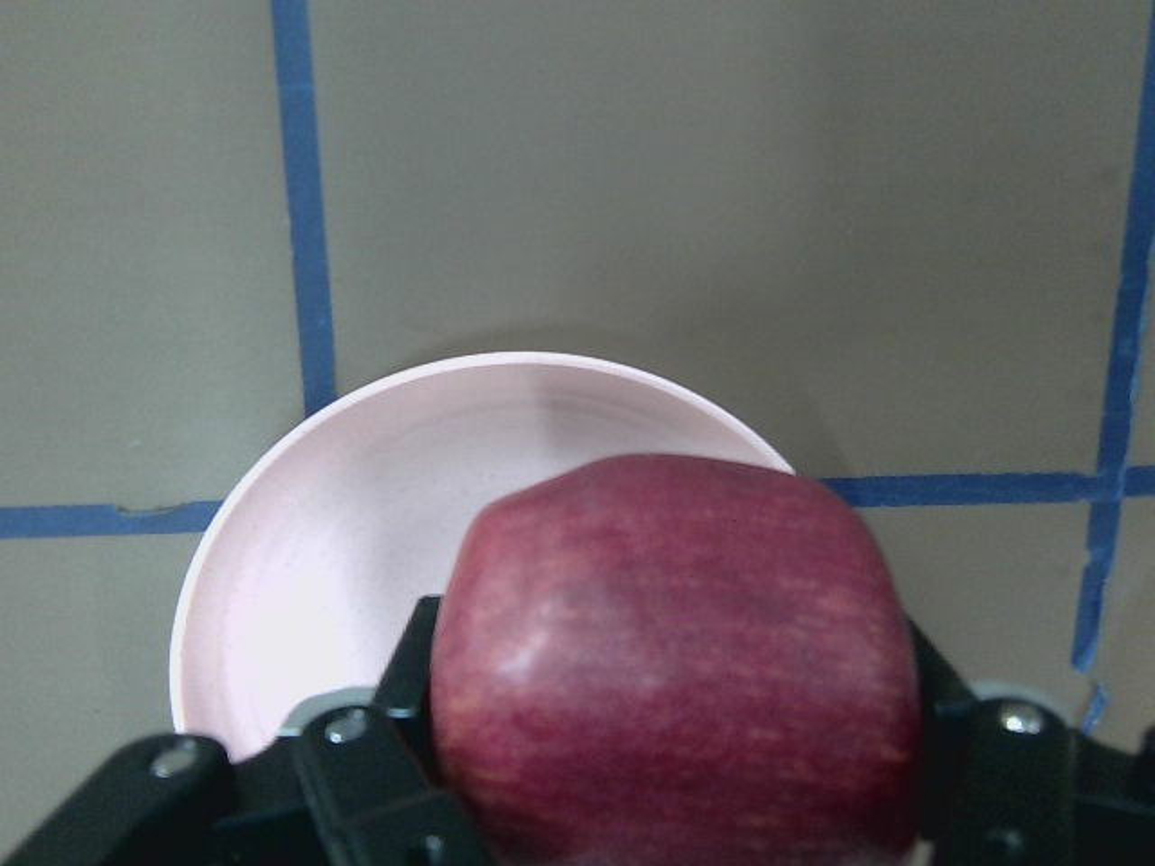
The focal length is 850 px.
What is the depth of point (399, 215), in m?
0.238
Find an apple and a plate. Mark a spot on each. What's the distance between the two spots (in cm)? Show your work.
Apple: pixel (675, 684), depth ~ 11.6 cm
Plate: pixel (338, 531), depth ~ 24.7 cm
Difference across the image ~ 8.6 cm
Depth difference = 24.7 - 11.6 = 13.1 cm
Total distance = sqrt(difference across the image**2 + depth difference**2) = sqrt(8.6**2 + 13.1**2) = 15.7 cm
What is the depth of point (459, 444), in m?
0.242
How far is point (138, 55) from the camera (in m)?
0.227
